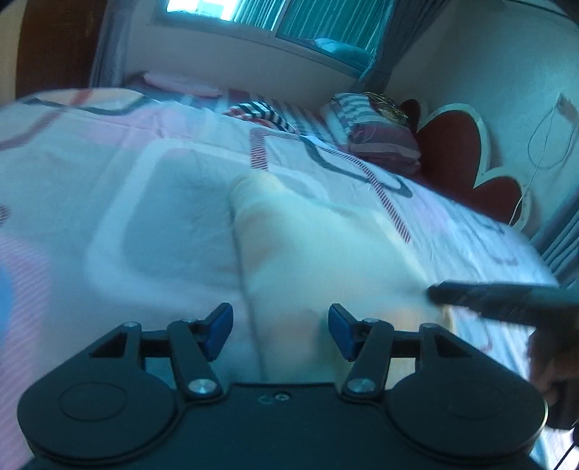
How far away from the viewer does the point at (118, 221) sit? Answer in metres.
0.195 metres
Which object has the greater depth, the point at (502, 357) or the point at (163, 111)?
The point at (163, 111)
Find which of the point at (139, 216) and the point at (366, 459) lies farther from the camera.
The point at (139, 216)
